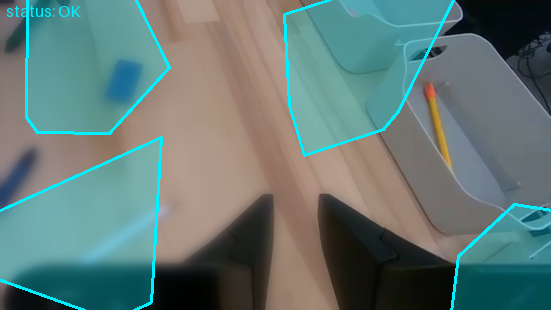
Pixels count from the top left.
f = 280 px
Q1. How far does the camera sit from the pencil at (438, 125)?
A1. 33.6 centimetres.

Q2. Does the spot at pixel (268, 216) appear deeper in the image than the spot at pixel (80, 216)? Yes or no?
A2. No.

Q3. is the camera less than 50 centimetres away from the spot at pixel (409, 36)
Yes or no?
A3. Yes.

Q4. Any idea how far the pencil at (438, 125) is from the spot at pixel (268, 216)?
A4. 32.9 centimetres.

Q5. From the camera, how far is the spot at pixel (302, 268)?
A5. 23.5 centimetres.

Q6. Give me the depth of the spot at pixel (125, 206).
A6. 21.8 centimetres.

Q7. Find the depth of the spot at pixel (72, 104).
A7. 24.0 centimetres.

